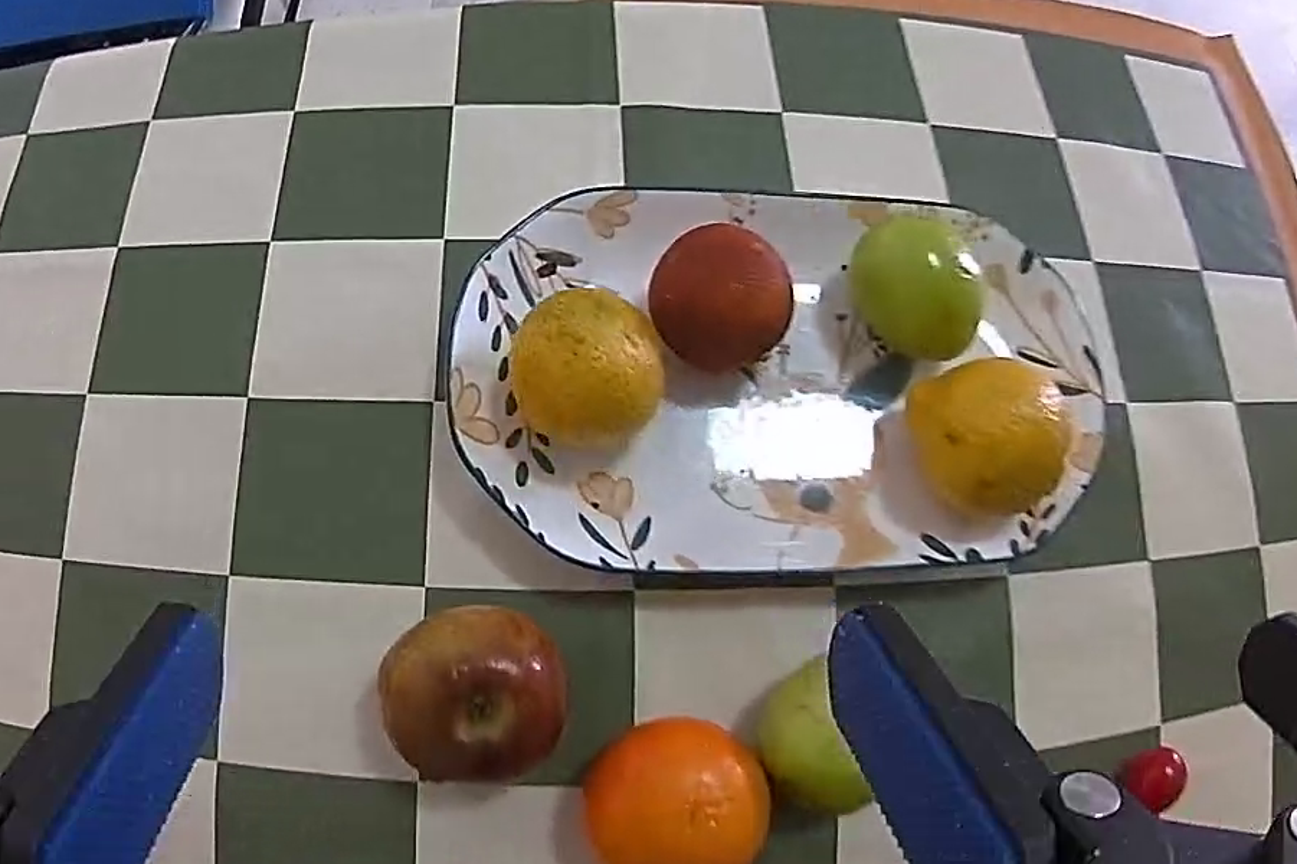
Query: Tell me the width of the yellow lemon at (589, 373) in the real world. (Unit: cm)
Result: 5.3 centimetres.
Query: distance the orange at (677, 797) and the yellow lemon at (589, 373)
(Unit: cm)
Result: 14.5 centimetres.
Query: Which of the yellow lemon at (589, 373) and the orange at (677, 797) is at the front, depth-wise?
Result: The orange.
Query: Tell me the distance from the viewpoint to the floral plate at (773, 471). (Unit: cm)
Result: 33.7 centimetres.
